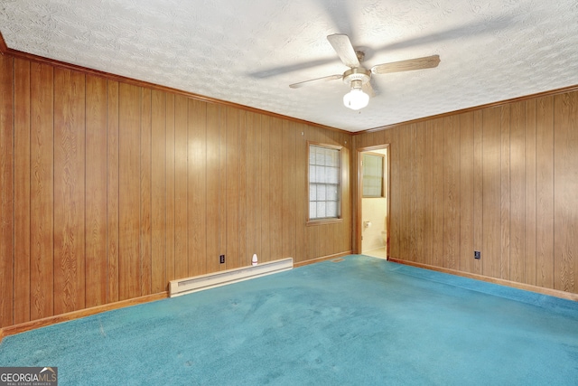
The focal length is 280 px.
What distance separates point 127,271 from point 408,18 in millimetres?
3686

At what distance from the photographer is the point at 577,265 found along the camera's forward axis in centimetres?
337

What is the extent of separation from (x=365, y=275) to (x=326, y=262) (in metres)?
0.94

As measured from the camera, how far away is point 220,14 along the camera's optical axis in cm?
201

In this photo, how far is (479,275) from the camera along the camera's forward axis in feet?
13.6

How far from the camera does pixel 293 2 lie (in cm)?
187

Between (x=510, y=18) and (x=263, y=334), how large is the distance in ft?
10.5

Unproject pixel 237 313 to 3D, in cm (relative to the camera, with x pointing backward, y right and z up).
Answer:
(-297, -55, -128)

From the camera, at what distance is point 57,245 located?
2783 millimetres

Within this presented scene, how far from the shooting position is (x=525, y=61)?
2697mm

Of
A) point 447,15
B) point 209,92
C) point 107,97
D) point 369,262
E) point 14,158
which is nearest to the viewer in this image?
point 447,15

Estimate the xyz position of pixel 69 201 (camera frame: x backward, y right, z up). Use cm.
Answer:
(-285, -224, -8)

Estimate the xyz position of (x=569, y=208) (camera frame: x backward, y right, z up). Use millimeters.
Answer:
(-3416, 3445, -189)

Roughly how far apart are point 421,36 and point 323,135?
3.12 meters

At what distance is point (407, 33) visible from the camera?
88.1 inches

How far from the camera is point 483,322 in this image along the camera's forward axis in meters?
2.79

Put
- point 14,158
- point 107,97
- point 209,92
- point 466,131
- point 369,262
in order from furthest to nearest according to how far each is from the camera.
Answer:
point 369,262 > point 466,131 > point 209,92 > point 107,97 > point 14,158

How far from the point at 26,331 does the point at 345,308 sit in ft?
10.2

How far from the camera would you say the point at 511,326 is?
269 cm

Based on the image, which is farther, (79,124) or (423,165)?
(423,165)

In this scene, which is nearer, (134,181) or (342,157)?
(134,181)

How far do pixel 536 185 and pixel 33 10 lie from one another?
17.9 ft
